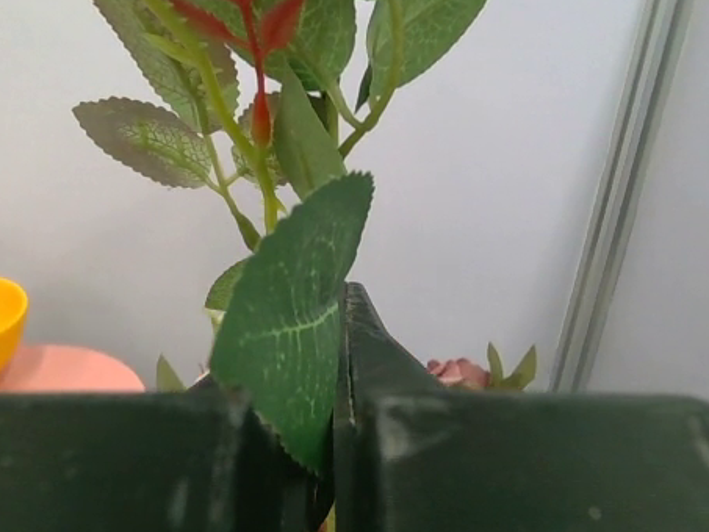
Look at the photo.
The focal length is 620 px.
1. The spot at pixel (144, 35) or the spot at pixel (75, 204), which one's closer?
The spot at pixel (144, 35) is closer to the camera.
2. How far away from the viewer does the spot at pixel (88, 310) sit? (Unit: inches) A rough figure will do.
23 in or so.
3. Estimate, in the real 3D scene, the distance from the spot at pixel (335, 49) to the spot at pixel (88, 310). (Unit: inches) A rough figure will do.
roughly 22 in
